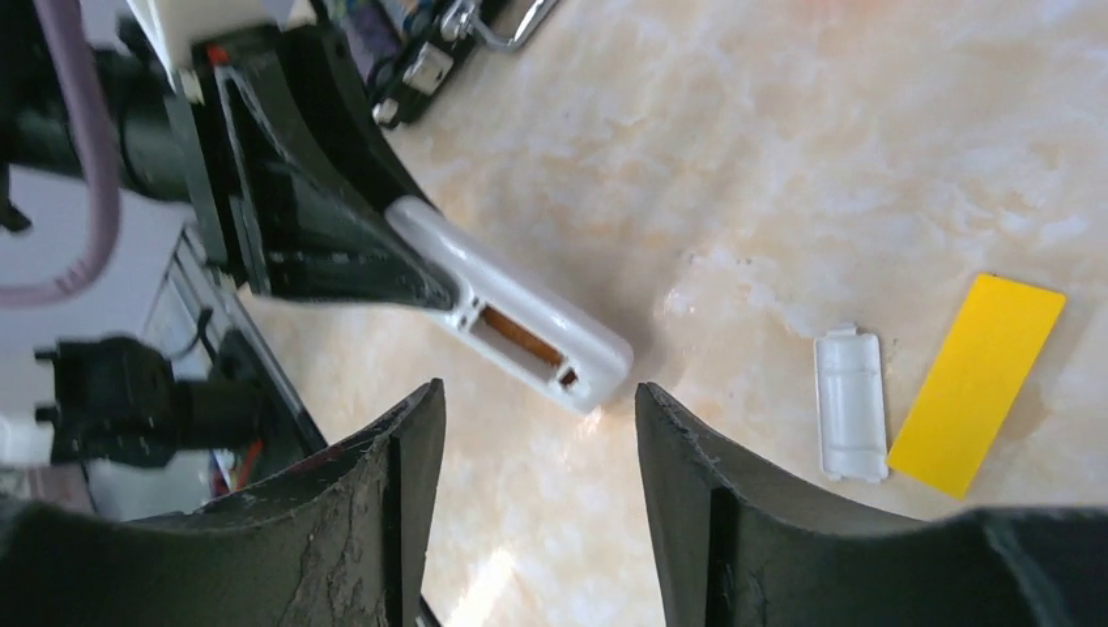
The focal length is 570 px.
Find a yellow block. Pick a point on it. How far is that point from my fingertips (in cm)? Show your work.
Where the fingertips would meet: pixel (539, 395), depth ≈ 14.9 cm
Yellow block: pixel (1009, 312), depth ≈ 18.7 cm
Ahead = object depth - fingertip depth = 18.7 - 14.9 = 3.8 cm
Right of the fingertips ≈ 15.6 cm
Down from the fingertips ≈ -2.2 cm
Distance = √(ahead² + right² + down²) = √(3.8² + 15.6² + (-2.2)²) = 16.2 cm
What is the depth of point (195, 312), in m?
0.618
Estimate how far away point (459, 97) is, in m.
0.395
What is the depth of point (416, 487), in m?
0.115
